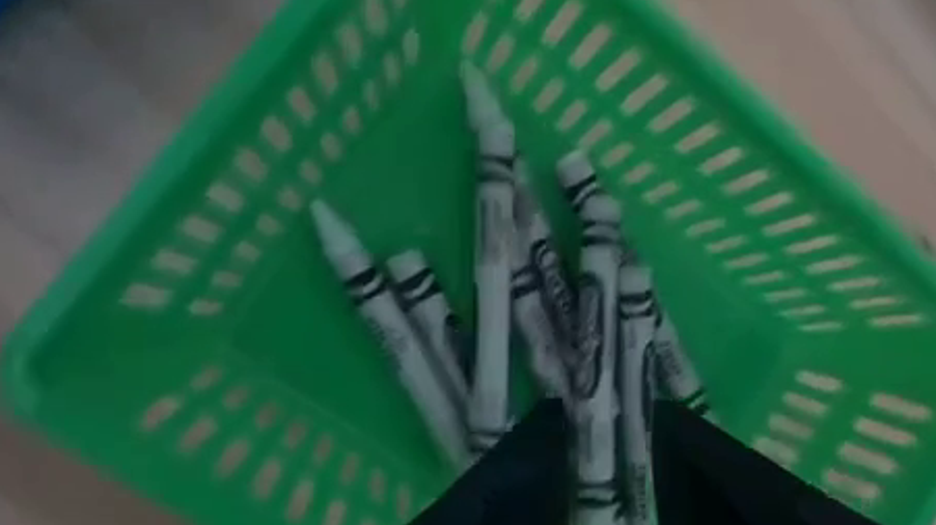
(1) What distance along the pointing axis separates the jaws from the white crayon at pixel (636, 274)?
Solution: 5.8 cm.
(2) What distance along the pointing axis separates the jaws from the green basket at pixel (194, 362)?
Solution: 2.9 cm.
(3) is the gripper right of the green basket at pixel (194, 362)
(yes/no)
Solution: Yes.
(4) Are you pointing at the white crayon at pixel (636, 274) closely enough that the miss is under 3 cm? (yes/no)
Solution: Yes.
